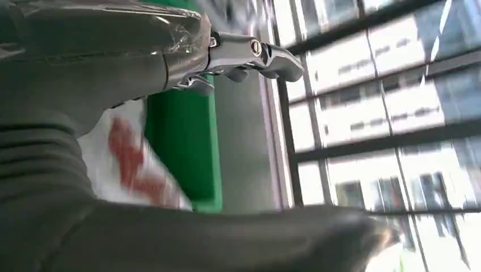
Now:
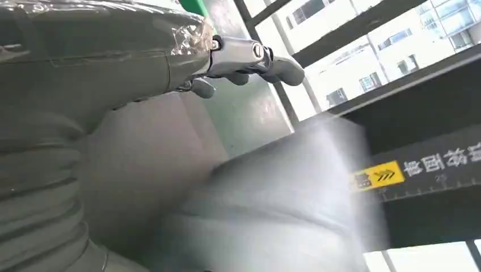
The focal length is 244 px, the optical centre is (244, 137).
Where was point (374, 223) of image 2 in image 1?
out of view
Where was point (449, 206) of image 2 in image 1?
out of view
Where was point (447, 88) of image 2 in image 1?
out of view
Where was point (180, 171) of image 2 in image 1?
out of view
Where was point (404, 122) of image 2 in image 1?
out of view
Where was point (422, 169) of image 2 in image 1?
out of view
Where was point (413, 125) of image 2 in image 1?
out of view
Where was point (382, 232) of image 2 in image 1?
out of view
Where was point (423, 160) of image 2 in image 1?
out of view
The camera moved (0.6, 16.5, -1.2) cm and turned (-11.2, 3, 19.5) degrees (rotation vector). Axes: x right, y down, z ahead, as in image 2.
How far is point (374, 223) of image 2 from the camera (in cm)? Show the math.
In image 1: out of view, so can't triangulate
Estimated depth ≈ 24.2 cm
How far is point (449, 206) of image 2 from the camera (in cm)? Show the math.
In image 1: out of view, so can't triangulate
Estimated depth ≈ 20.8 cm
